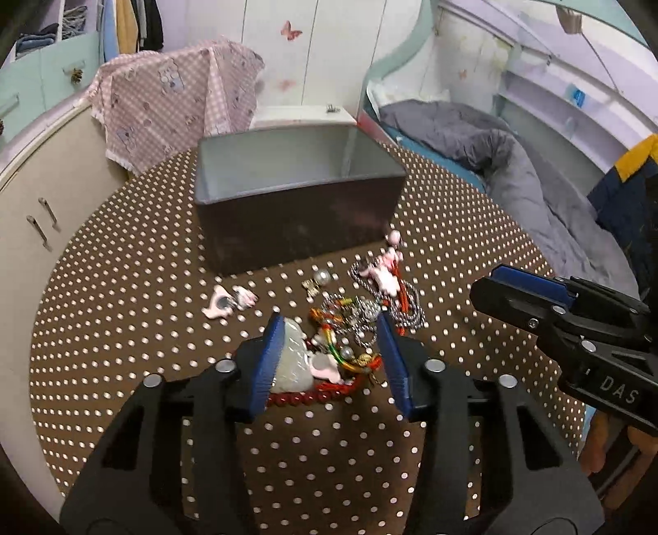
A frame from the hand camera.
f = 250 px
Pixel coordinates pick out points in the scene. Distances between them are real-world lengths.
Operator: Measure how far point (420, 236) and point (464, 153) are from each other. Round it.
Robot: 98 cm
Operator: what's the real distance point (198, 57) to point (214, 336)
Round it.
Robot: 82 cm
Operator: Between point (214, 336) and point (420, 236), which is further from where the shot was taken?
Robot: Point (420, 236)
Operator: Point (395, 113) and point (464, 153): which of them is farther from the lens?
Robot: Point (395, 113)
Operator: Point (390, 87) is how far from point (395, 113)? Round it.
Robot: 37 cm
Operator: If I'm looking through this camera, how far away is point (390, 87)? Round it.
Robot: 131 cm
